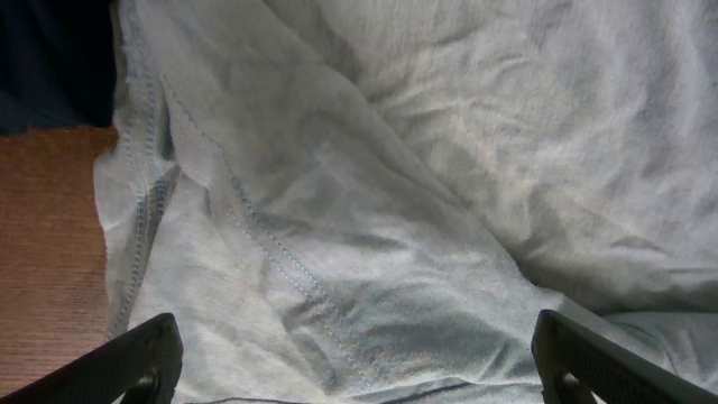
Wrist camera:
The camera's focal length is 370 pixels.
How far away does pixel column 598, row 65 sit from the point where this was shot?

12.5 cm

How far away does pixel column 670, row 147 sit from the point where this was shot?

13.2 cm

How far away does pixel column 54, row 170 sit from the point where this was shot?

13.2 cm

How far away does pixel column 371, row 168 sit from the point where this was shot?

11.9 cm

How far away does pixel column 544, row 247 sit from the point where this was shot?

13.9 cm

